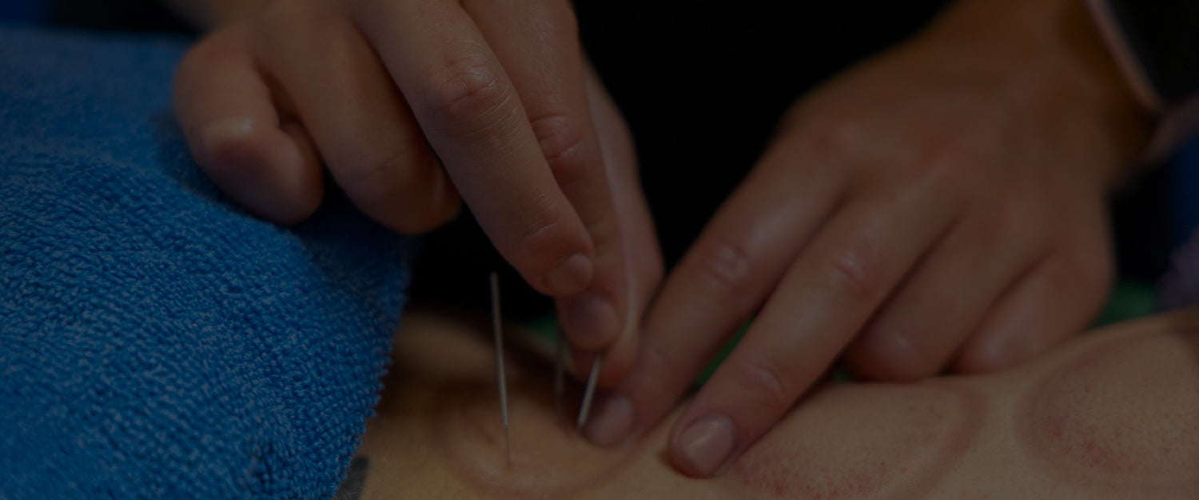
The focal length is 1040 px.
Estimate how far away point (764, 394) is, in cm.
20.4
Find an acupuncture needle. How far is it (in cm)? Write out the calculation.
Position in the image: (500, 366)
Edge pixels: (493, 272), (510, 464)
Size in pixels = sqrt((510 - 493)**2 + (464 - 272)**2) = 193 px
Actual size ~ 3.9 cm
Depth = focal length * actual size / size in pixels = 1040 * 3.9 / 193 = 21.0 cm
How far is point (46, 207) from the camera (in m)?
0.170
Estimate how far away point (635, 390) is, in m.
0.212
